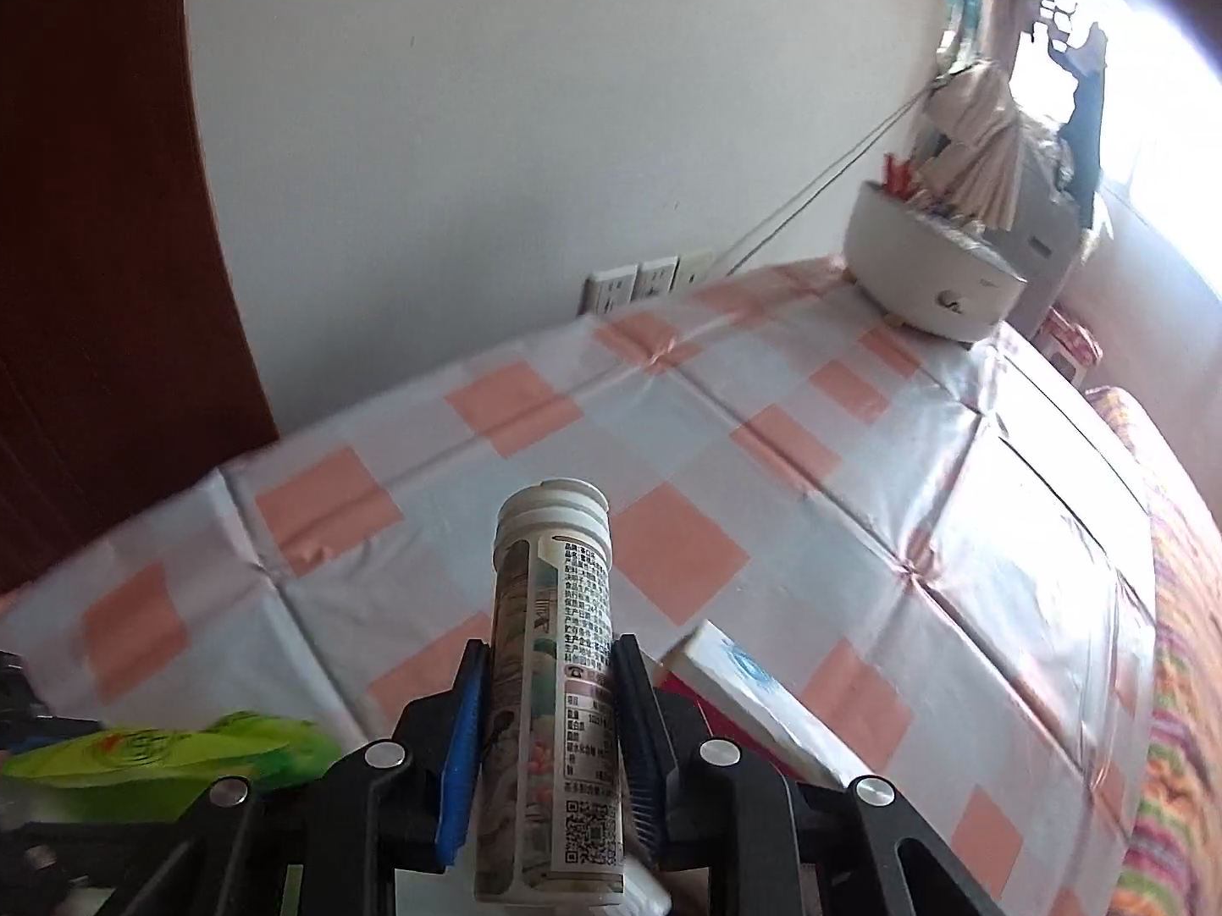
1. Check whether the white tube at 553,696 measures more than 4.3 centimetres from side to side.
Nope.
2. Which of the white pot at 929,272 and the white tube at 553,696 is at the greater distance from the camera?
The white pot.
